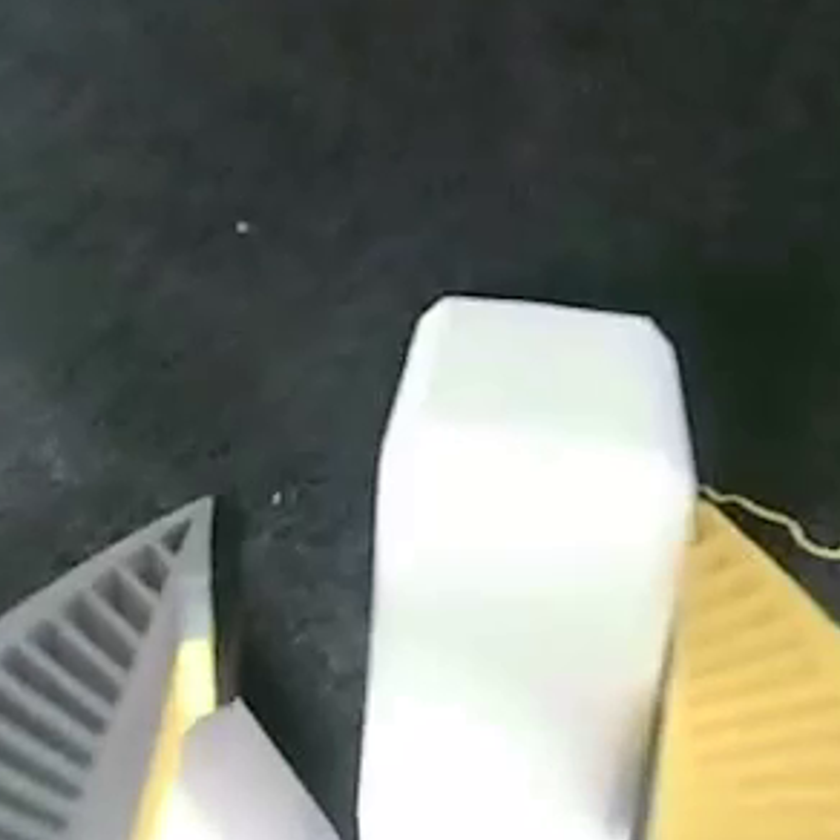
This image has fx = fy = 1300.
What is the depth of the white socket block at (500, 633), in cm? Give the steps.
Physical size ≈ 2.5 cm
Endpoints: (374, 617), (663, 655)
Apparent size = √((663 − 374)² + (655 − 617)²) = 291 px
Distance = focal length × physical size / apparent size = 1300 × 2.5 / 291 = 11.2 cm
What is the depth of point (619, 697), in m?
0.114
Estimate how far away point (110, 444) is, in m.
0.157
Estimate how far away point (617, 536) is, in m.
0.112
